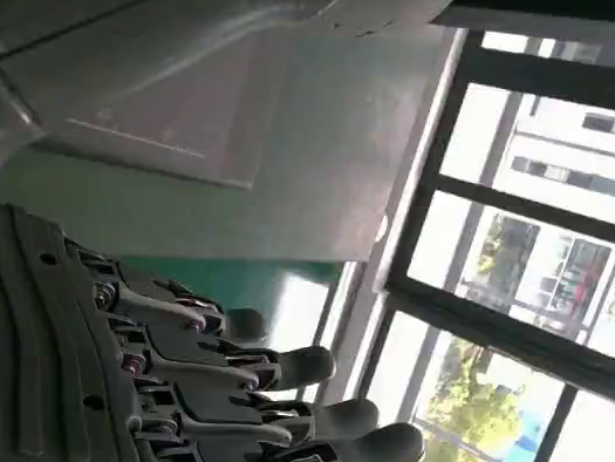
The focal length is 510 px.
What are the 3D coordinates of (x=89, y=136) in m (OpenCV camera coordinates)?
(-0.124, -0.054, 0.293)

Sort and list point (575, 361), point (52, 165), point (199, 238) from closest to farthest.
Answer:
1. point (52, 165)
2. point (199, 238)
3. point (575, 361)

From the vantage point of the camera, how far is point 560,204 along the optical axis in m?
2.27

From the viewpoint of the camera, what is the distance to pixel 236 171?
1.322 feet

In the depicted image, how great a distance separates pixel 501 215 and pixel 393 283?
60.6 centimetres

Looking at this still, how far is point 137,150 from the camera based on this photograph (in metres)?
0.32

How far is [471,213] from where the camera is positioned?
242.8 centimetres

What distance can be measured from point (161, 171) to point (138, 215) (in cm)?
3.4

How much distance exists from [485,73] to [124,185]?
2.42 m

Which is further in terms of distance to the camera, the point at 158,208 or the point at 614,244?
the point at 614,244

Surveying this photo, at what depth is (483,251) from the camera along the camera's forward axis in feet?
7.84

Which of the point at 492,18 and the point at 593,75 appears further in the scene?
the point at 593,75

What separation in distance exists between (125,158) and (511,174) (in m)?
2.33

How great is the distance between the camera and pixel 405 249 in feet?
8.08

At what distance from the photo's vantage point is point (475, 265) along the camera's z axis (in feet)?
7.86

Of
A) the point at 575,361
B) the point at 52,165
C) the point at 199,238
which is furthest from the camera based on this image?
the point at 575,361

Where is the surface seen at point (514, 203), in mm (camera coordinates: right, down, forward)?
(957, -126, 2319)

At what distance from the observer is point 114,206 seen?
331 millimetres

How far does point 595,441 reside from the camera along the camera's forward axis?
204.3 cm

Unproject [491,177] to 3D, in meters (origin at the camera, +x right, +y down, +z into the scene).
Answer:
(0.880, -0.254, 2.410)

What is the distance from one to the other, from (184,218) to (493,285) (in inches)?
86.83

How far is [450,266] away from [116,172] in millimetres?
2253

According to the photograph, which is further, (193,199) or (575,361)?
(575,361)
